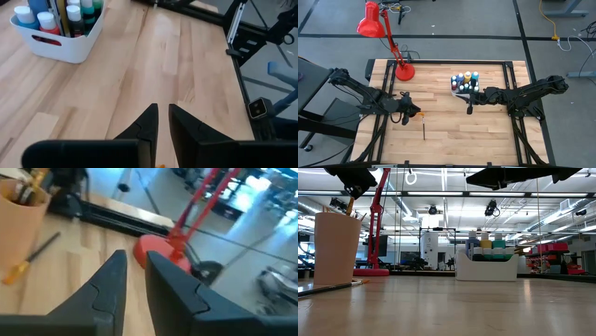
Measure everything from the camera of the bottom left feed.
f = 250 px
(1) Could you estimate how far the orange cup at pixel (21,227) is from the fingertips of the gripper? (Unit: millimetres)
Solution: 294 millimeters
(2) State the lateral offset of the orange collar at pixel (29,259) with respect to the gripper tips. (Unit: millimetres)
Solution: left: 165 millimeters
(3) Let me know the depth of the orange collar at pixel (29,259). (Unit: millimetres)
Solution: 439 millimeters
